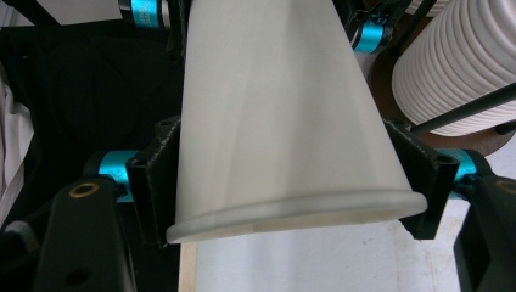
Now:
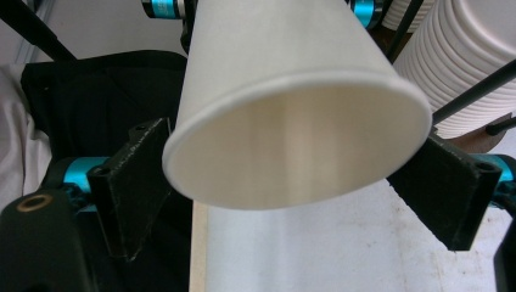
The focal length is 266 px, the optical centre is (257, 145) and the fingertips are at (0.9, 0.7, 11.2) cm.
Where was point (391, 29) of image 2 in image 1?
[408, 13]
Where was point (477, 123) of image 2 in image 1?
[490, 124]
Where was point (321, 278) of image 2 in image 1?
[315, 273]
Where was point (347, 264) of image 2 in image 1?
[341, 261]
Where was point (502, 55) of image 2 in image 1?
out of view
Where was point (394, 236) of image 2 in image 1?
[391, 234]
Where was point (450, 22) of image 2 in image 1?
[483, 13]
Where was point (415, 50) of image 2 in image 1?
[434, 41]
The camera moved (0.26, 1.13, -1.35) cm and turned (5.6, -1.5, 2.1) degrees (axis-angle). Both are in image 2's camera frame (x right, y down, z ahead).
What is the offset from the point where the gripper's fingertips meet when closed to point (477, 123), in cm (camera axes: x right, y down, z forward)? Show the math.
Same point in image 1: (490, 124)
Lens distortion: small
Corrected for the turn = (490, 124) rotated by (-5.6, 1.5, -2.1) degrees = (501, 141)
Disparity in x = 501 - 477 = 24 px
Pixels from centre = 501 - 257 = 244 px
Depth = (focal length * move right - pixels from centre * move ahead) / disparity = (266 * 0.26 - 244 * (-1.35)) / 24 = (69.16 - (-329.4)) / 24 = 398.56 / 24 = 16.6 cm
Right of the camera ≈ 13.9 cm
Down from the camera ≈ -1.4 cm
From the fingertips = (right, down, depth) - fingertips = (13.9, -1.4, 16.6) - (0.9, 0.7, 11.2) = (13.0, -2.1, 5.4) cm
Is that point where the fingertips would close? no
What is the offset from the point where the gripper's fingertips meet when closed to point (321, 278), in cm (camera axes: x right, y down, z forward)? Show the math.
Same point in image 1: (315, 273)
Lens distortion: small
Corrected for the turn = (315, 273) rotated by (-5.6, 1.5, -2.1) degrees = (331, 305)
Disparity in y = 305 - 278 = 27 px
Pixels from centre = 305 - 145 = 160 px
Depth = (focal length * move down - pixels from centre * move ahead) / disparity = (266 * 1.13 - 160 * (-1.35)) / 27 = (300.58 - (-216)) / 27 = 516.58 / 27 = 19.1 cm
Right of the camera = (x - centre x) * depth / focal length = (321 - 257) * 19.1 / 266 = 4.6 cm
Down from the camera = (y - centre y) * depth / focal length = (278 - 145) * 19.1 / 266 = 9.6 cm
From the fingertips = (right, down, depth) - fingertips = (4.6, 9.6, 19.1) - (0.9, 0.7, 11.2) = (3.7, 8.9, 7.9) cm
Is that point where the fingertips would close? no
